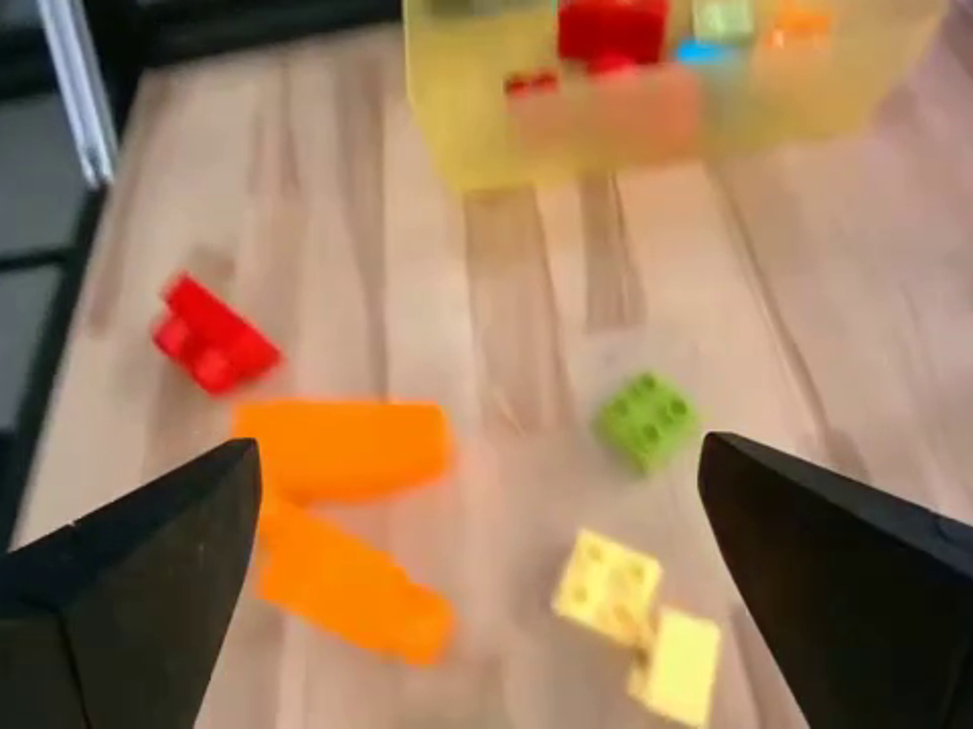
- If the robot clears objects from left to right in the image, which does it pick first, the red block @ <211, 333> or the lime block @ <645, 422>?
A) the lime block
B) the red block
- B
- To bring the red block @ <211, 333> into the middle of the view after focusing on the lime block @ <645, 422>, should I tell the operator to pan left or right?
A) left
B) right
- A
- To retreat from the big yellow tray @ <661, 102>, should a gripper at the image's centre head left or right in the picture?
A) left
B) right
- A
